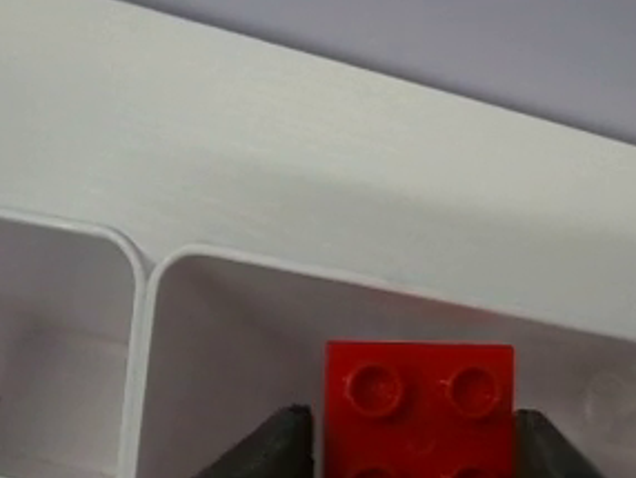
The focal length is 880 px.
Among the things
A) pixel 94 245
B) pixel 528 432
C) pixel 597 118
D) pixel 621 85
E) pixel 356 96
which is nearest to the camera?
pixel 528 432

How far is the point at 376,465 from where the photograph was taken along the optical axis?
0.138 meters

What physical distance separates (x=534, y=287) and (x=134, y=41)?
6.63 inches

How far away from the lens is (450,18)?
0.270m

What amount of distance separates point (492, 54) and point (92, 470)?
184 millimetres

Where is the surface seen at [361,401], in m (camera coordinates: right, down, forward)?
(0.007, 0.027, 0.143)

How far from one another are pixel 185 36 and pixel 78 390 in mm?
131

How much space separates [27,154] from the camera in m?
0.325

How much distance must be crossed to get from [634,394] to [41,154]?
0.233m

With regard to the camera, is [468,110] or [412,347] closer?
[412,347]

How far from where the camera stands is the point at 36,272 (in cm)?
21.0

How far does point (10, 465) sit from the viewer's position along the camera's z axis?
0.282 m

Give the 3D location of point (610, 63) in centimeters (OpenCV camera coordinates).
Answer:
(8.8, -5.3, 25.9)

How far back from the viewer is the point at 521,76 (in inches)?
11.19

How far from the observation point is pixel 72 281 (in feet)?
0.685

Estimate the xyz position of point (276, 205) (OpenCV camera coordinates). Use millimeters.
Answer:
(-13, -11, 306)

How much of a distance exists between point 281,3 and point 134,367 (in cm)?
17.3

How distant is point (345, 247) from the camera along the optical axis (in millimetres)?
298

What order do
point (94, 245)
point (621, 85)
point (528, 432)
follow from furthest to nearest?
point (621, 85)
point (94, 245)
point (528, 432)

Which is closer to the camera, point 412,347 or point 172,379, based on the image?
point 412,347

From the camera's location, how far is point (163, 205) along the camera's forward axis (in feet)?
1.022

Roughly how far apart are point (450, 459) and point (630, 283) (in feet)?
0.537

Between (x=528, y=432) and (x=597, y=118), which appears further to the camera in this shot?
(x=597, y=118)
